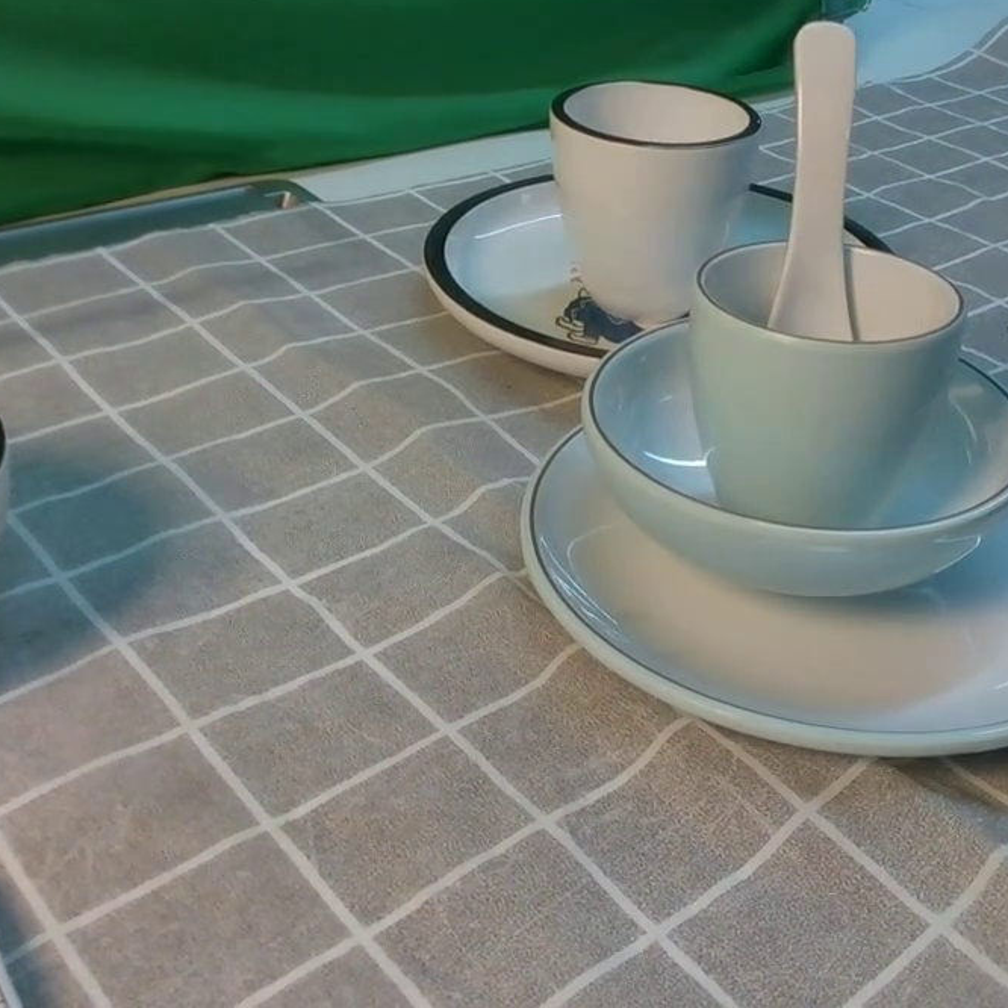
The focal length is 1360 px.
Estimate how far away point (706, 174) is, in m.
0.484
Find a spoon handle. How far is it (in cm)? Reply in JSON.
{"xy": [815, 306], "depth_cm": 39.2}
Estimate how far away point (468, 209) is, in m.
0.567
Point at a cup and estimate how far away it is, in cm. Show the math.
Location: (654, 143)
Opposite edges: (612, 314), (663, 83)
Size in the image = sqrt((663 - 612)**2 + (314 - 83)**2) = 237 px
Actual size ~ 9.2 cm
Distance = focal length * actual size / size in the image = 1360 * 9.2 / 237 = 52.8 cm
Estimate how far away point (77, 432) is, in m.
0.444
